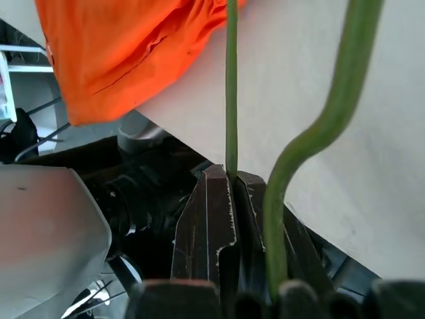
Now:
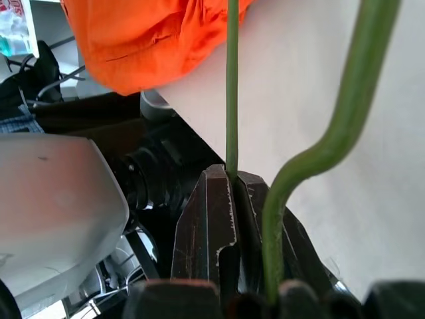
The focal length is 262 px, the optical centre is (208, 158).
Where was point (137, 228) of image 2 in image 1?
[120, 254]
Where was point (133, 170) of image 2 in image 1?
[114, 196]
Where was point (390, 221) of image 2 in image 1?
[338, 165]
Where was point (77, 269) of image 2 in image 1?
[59, 298]
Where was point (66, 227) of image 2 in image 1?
[47, 251]
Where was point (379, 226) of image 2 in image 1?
[331, 173]
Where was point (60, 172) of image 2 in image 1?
[39, 199]
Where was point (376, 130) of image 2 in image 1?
[309, 91]
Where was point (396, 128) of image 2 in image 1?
[323, 85]
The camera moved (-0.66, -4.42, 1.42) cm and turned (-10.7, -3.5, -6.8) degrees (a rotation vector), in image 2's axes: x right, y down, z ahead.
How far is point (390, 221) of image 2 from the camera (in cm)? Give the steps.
Match in image 1: (338, 165)
Lens distortion: too large to triangulate
Depth ~ 12.5 cm
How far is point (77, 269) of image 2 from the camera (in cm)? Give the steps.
Match in image 1: (59, 298)
Lens distortion: small
With the camera's turn undone = (59, 298) rotated by (10.7, 3.5, 6.8) degrees = (78, 222)
Parallax in y = 222 - 269 = -47 px
Pixels from centre = 222 - 158 = 64 px
Depth = (focal length * move down - pixels from centre * move ahead) / parallax = (262 * (-4.42) - 64 * 1.42) / (-47) = (-1158.04 - 90.88) / (-47) = -1248.92 / (-47) = 26.6 cm
